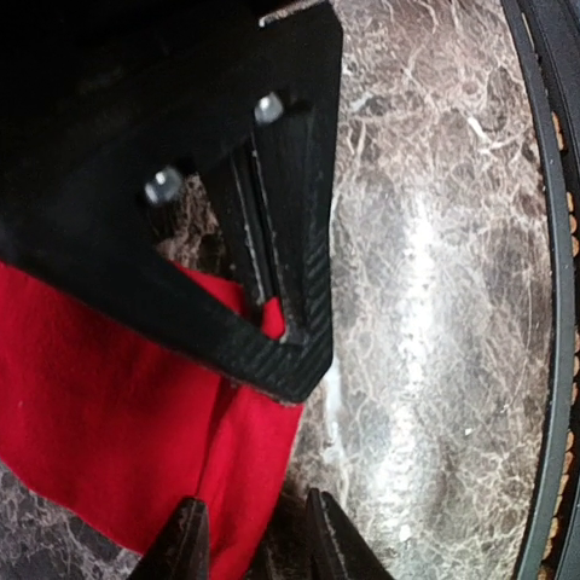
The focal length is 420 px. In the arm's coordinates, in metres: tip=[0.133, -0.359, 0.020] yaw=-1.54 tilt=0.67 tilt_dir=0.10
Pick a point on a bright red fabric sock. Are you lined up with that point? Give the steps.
Bright red fabric sock: at (114, 425)
Spot straight below the gripper: (257, 500)
Gap right in the image ~ -0.039 m
Gap up in the image ~ 0.018 m
Image right, in the arm's axes = (cos(yaw), sin(yaw)) = (cos(-1.54), sin(-1.54)) = (0.031, -1.000)
Image up, in the arm's axes = (-sin(yaw), cos(yaw)) = (1.000, 0.031)
Move = gap right * image right + gap up * image up = -0.039 * (0.031, -1.000) + 0.018 * (1.000, 0.031) = (0.017, 0.040) m
New position = tip + move = (0.133, -0.359) + (0.017, 0.040) = (0.150, -0.319) m
Length of the move = sqrt(0.017**2 + 0.040**2) = 0.043 m
Lined up (within 0.02 m)? 0.043 >= 0.02, so no
